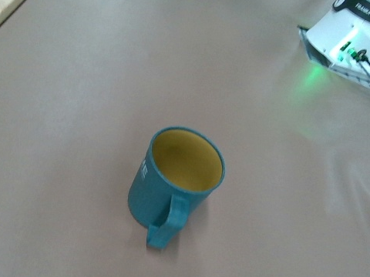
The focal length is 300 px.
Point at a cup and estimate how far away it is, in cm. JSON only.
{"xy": [170, 184], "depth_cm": 26.8}
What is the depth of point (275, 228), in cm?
40.4
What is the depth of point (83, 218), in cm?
32.3
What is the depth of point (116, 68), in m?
0.48
